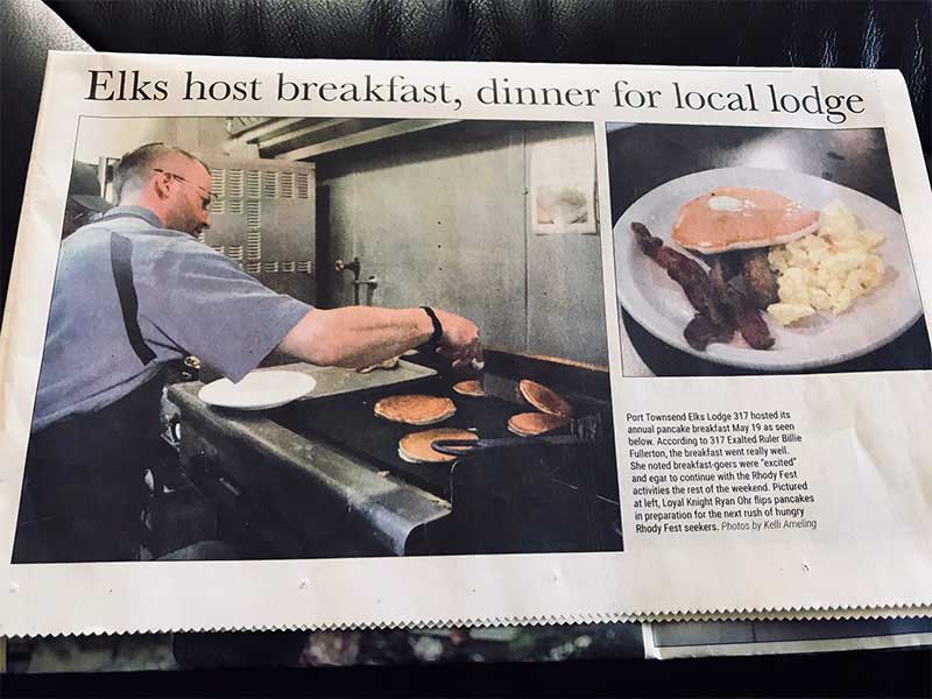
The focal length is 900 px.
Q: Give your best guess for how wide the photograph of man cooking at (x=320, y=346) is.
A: 185 millimetres
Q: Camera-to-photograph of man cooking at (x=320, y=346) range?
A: 297 millimetres
